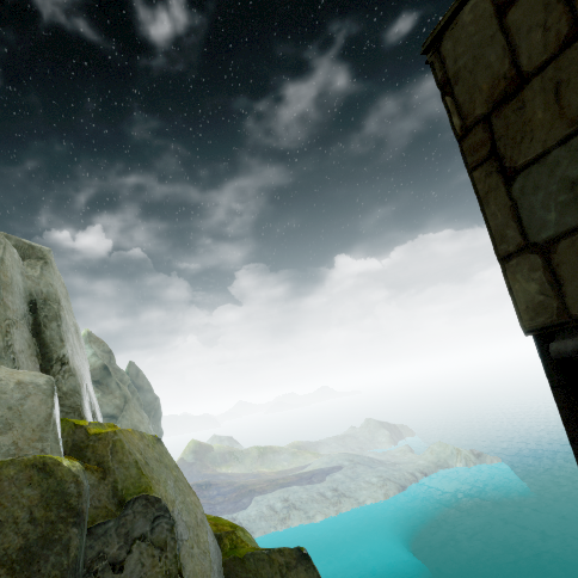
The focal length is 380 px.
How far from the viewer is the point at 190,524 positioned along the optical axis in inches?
412

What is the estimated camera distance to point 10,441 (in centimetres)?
546

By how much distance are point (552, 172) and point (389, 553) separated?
48.0 metres

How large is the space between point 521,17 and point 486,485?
71.1m

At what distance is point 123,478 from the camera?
30.6 ft

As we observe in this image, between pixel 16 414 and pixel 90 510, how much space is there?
4224 mm

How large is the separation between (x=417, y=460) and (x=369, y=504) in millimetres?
18464

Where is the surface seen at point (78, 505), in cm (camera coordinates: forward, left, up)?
(247, 151, -155)

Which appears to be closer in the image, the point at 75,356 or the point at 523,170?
the point at 523,170

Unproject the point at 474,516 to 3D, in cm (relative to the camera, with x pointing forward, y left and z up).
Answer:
(5677, -2704, -3389)

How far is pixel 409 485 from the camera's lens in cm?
5637

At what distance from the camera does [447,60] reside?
257 cm

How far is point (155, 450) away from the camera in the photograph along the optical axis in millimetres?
11499

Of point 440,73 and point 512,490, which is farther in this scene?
point 512,490

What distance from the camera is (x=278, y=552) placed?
41.6ft

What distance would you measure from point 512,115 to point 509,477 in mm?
71320

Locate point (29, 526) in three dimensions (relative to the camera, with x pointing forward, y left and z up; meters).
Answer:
(2.16, 1.65, -1.51)

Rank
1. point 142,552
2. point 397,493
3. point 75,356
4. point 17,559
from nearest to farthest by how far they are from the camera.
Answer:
point 17,559, point 142,552, point 75,356, point 397,493

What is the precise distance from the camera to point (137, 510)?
9.06 metres

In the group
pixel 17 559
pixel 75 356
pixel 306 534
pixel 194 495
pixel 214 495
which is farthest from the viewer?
pixel 214 495

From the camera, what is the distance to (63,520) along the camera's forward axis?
2329mm

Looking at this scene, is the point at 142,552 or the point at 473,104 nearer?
the point at 473,104

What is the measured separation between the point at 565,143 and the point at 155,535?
11.2 metres
